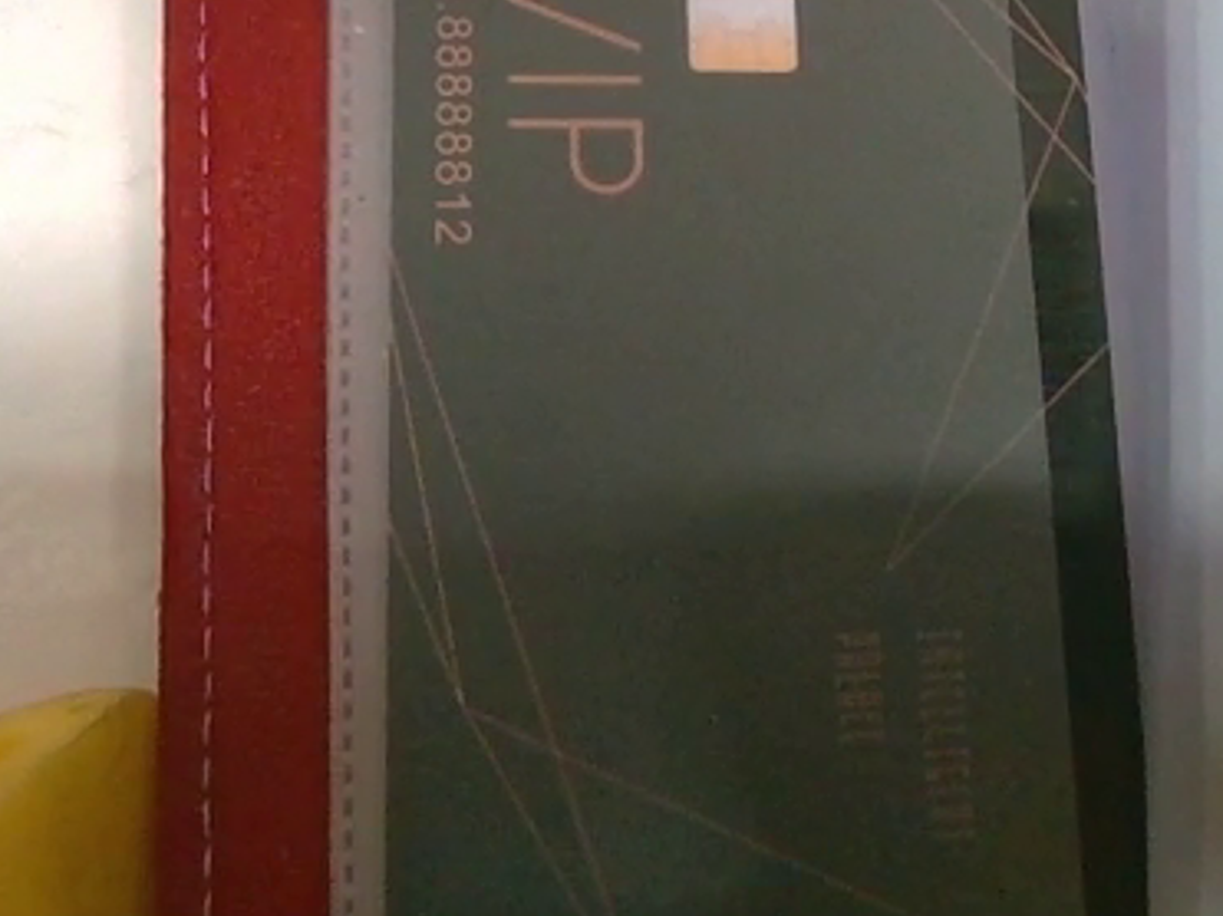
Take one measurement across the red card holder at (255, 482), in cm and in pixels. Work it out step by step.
Actual span ≈ 1.2 cm
Opposite edges: (161, 436), (326, 442)
Apparent span = √((326 - 161)² + (442 - 436)²) = 165 px
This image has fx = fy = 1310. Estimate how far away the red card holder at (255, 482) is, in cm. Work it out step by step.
Distance from the camera = focal length × actual span / apparent span = 1310 × 1.2 / 165 = 9.5 cm
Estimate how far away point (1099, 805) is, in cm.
9.4
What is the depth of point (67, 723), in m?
0.084
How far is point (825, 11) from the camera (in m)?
0.103
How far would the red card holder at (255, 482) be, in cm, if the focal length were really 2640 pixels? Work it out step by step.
Distance from the camera = focal length × actual span / apparent span = 2640 × 1.2 / 165 = 19.2 cm
